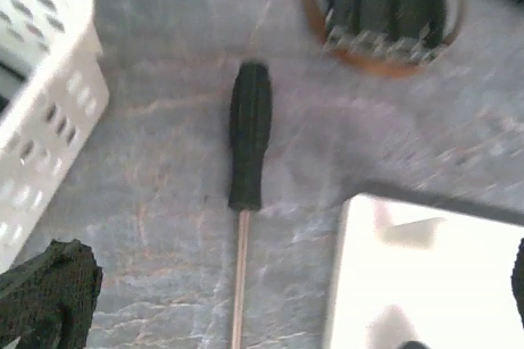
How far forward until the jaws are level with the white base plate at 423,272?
8.9cm
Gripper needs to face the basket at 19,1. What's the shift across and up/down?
left: 11.5cm, then up: 4.2cm
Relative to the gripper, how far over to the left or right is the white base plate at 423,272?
right: 5.3cm
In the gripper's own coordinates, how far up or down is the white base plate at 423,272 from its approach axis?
down: 8.0cm
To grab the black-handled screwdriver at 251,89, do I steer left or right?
left
